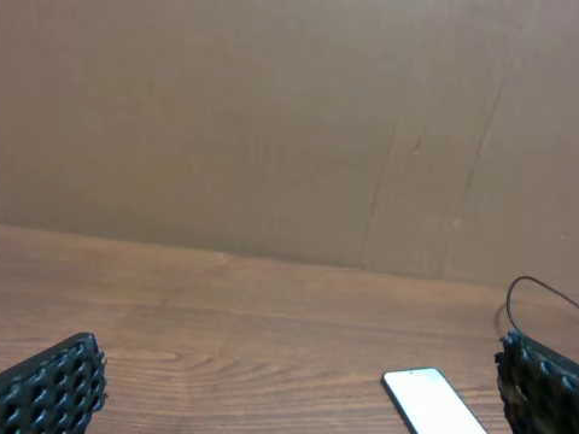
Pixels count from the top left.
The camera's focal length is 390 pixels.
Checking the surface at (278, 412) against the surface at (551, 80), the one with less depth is the surface at (278, 412).
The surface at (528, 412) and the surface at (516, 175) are 25.3 inches apart.
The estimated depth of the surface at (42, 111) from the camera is 24.4 inches.
